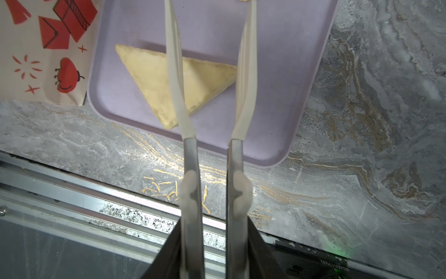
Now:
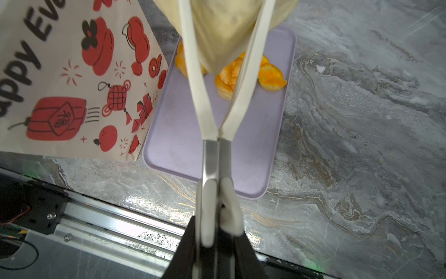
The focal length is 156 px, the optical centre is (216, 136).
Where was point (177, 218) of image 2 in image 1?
[152, 189]
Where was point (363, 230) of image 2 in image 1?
[416, 210]
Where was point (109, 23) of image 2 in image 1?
out of view
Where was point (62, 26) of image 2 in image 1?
out of view
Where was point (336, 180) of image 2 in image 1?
[394, 141]
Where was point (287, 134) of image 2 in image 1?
[330, 67]
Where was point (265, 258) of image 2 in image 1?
[273, 240]
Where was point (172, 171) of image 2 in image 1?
[140, 124]
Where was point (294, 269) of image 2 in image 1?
[311, 253]
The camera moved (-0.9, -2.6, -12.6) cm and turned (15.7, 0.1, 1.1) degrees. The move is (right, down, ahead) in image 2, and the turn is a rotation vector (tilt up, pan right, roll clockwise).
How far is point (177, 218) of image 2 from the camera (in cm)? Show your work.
Match in image 1: (152, 189)
Lens distortion: small, but non-square pixels can throw off triangulation
Estimated depth ≈ 32.3 cm
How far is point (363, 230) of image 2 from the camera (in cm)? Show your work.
Match in image 1: (416, 210)
Lens distortion: small, but non-square pixels can throw off triangulation
Estimated depth ≈ 31.6 cm
